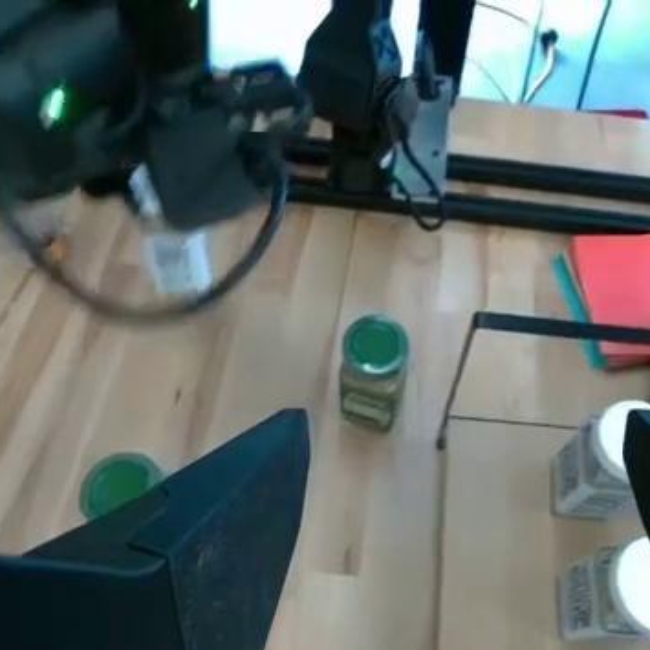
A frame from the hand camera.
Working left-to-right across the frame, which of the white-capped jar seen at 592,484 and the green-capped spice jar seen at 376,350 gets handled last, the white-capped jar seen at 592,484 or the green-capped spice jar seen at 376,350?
the white-capped jar

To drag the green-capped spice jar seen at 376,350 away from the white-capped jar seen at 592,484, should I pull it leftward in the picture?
yes

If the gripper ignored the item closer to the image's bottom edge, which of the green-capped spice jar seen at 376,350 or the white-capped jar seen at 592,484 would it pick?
the green-capped spice jar

